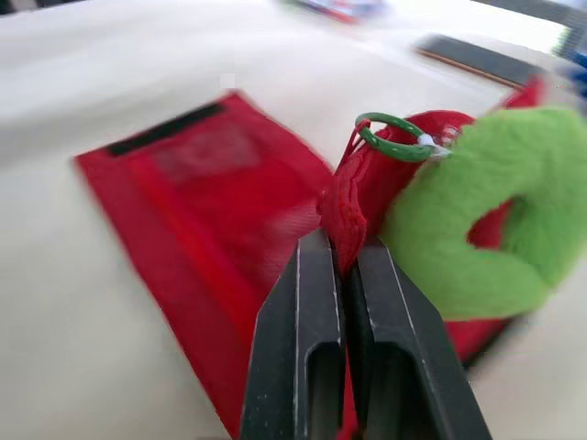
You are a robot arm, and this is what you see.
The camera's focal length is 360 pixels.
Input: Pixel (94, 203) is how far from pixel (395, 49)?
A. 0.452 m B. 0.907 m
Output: A.
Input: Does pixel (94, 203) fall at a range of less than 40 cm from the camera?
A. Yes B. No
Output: A.
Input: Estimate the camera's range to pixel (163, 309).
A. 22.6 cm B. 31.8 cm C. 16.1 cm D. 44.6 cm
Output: A.
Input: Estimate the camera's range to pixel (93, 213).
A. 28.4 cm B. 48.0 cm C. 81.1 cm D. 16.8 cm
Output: A.
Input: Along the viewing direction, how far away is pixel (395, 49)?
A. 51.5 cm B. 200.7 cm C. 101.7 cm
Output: A.
